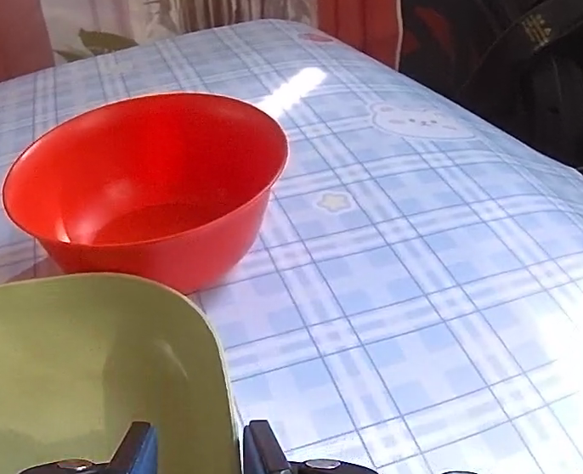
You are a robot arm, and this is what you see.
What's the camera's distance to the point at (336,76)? 17.7 in
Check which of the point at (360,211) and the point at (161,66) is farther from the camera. the point at (161,66)
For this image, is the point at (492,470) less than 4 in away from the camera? no
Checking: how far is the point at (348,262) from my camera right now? 11.1 in
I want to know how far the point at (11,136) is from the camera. 15.7 in
